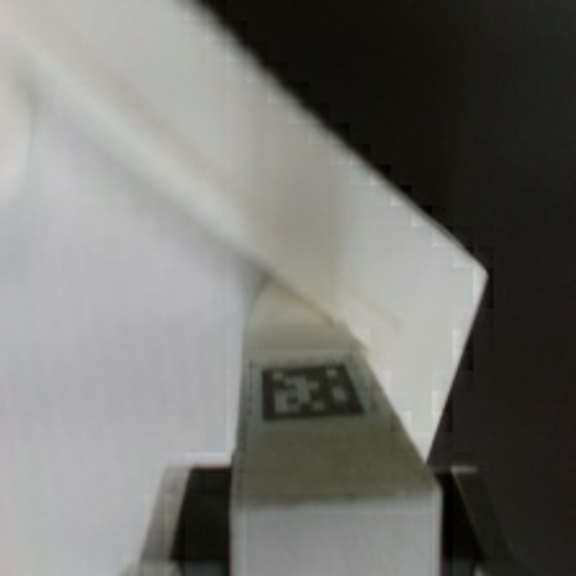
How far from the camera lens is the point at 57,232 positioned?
0.482 ft

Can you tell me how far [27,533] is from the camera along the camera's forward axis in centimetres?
16.6

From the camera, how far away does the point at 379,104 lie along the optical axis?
14.4cm

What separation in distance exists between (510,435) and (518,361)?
0.72 inches

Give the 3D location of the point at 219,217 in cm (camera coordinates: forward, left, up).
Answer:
(12.2, 2.2, 1.1)

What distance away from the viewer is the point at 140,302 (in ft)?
0.499

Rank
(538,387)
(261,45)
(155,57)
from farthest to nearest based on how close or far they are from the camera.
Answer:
(538,387) > (261,45) > (155,57)

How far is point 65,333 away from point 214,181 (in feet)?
0.247

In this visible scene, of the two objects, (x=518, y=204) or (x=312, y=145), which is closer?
(x=312, y=145)

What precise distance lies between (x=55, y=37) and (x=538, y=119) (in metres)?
0.158

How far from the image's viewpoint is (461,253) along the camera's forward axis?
0.411 ft

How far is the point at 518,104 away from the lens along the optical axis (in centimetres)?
14.5

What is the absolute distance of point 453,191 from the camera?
149mm

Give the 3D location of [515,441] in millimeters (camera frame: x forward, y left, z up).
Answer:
(166, -91, -36)

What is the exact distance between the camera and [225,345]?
15.6 cm

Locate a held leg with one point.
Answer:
(312, 412)

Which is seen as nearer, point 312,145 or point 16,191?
point 312,145

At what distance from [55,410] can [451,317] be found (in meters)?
0.146
